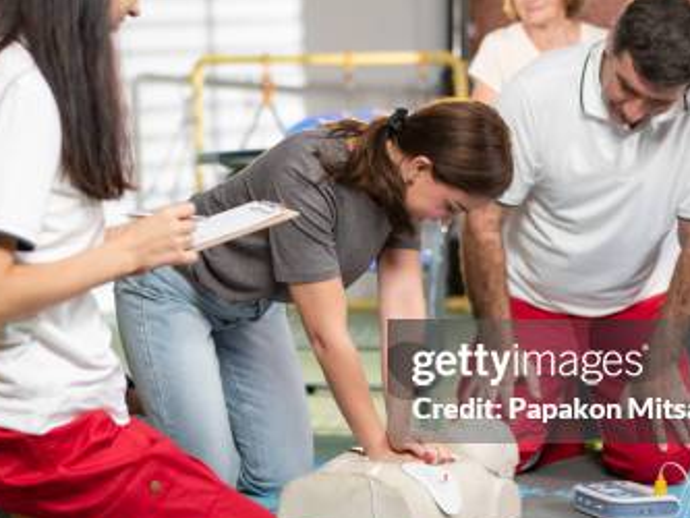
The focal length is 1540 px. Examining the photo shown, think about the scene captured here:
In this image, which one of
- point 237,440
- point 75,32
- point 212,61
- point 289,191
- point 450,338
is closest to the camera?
point 75,32

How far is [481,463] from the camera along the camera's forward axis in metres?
3.08

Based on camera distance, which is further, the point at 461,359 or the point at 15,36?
the point at 461,359

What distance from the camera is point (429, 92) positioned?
7.90 metres

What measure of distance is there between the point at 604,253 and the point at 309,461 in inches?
30.3

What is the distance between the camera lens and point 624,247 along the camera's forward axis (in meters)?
3.32

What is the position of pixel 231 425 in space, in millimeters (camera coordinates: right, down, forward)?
(-232, 340, 3134)

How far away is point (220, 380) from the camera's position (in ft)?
10.0

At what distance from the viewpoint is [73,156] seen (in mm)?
2052

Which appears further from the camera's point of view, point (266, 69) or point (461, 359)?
point (266, 69)

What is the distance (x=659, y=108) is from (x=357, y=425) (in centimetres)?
95

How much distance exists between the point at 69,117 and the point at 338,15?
19.2ft

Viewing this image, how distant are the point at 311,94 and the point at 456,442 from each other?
4.78 m

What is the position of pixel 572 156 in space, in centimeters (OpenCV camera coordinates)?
(48, -22, 328)

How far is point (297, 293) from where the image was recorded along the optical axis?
8.68ft

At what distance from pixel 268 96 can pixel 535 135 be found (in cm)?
426

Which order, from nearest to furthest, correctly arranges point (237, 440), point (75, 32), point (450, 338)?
1. point (75, 32)
2. point (237, 440)
3. point (450, 338)

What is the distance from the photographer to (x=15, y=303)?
1.96 metres

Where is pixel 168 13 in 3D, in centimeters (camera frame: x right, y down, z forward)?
(-85, -118, 738)

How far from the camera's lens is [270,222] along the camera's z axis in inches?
87.2

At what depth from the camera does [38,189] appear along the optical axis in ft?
6.47

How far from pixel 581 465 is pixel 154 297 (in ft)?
3.73

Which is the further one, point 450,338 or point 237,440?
point 450,338
